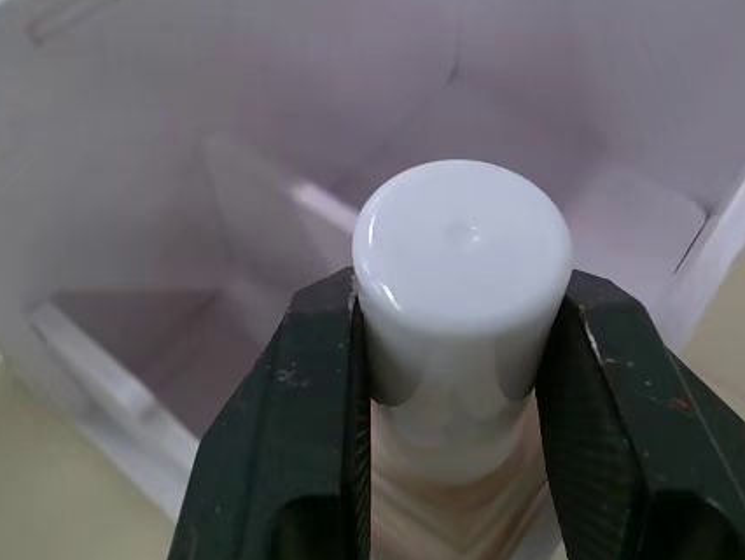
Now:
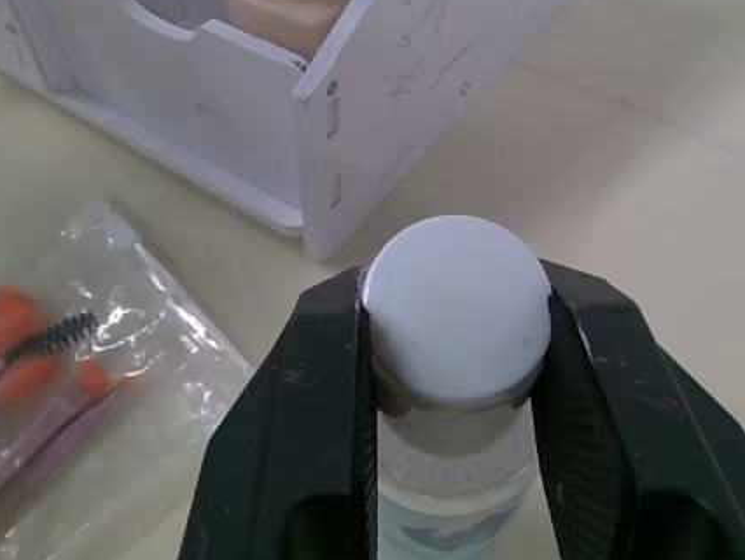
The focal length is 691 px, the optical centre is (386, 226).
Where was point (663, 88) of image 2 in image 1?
out of view
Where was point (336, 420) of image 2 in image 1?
on the gripper
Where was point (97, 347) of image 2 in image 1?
out of view
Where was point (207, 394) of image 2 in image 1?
out of view
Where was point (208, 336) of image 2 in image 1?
out of view
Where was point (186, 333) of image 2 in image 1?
out of view
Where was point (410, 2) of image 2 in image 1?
hidden
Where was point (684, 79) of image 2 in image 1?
out of view
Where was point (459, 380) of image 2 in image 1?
moved
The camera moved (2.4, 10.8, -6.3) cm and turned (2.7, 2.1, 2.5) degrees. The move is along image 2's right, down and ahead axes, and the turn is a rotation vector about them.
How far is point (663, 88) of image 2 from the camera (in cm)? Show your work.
In image 1: out of view, so can't triangulate
Depth by eye ≈ 27.4 cm
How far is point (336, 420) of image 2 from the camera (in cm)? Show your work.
In image 1: it moves with the camera, so can't triangulate
Depth by eye ≈ 6.4 cm
